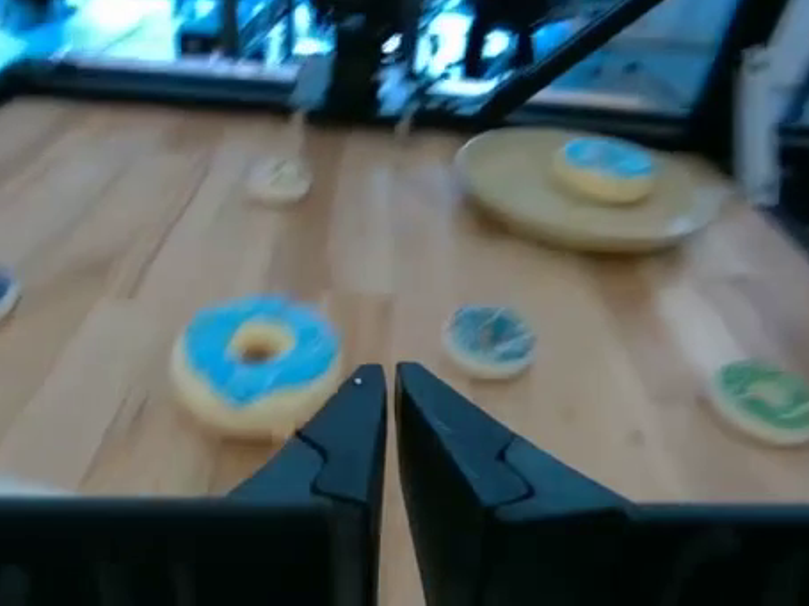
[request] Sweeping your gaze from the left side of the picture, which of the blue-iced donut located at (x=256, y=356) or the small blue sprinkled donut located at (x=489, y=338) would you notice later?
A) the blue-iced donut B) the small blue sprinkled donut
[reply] B) the small blue sprinkled donut
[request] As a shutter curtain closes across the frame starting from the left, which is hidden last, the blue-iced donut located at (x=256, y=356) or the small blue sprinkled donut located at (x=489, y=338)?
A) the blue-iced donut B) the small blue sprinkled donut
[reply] B) the small blue sprinkled donut
